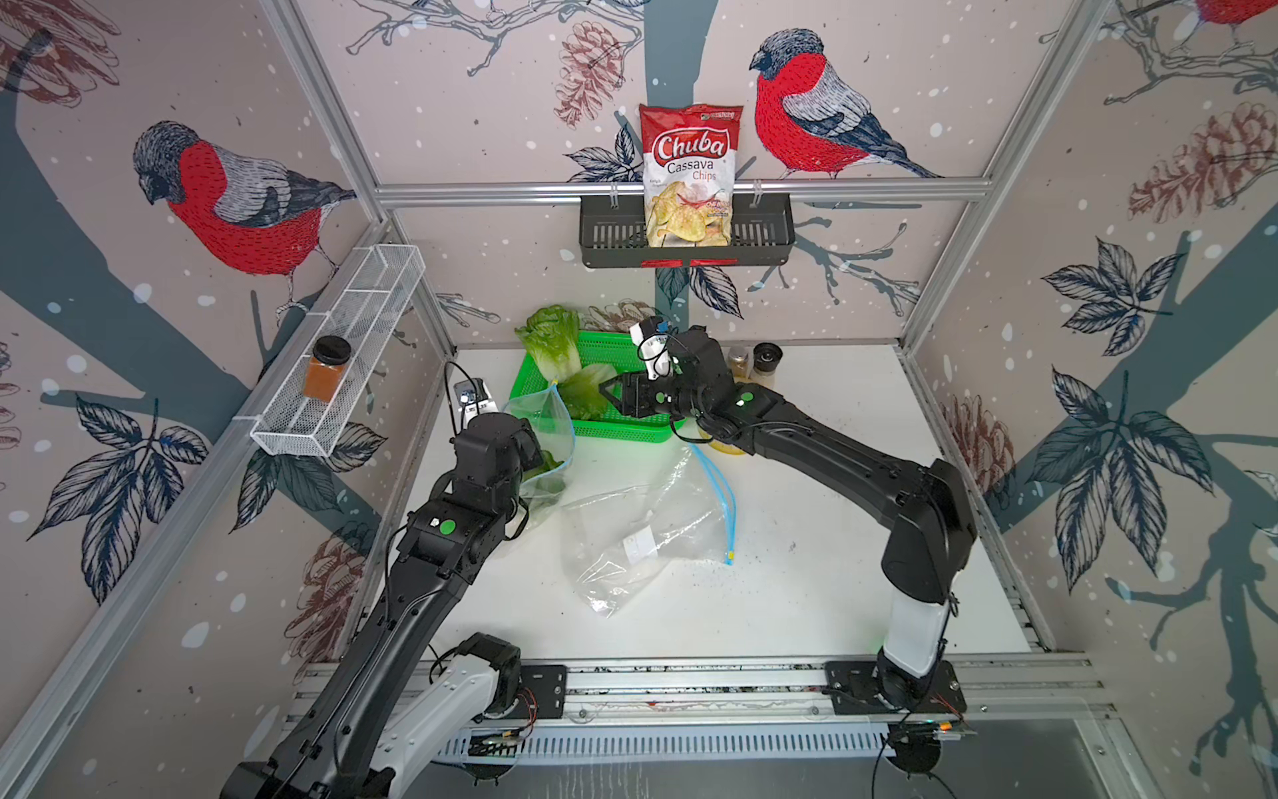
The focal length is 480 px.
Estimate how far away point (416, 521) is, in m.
0.505
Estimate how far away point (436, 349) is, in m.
1.245
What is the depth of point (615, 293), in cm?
118.7
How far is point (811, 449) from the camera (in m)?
0.547
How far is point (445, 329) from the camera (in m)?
1.226
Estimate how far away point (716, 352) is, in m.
0.617
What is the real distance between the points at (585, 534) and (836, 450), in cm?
54.6
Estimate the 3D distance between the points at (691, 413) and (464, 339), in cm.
82.6
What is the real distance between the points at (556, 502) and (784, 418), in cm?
42.4
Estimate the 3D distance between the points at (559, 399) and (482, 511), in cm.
28.4
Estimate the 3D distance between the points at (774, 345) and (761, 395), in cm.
47.1
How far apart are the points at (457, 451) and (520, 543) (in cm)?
45.2
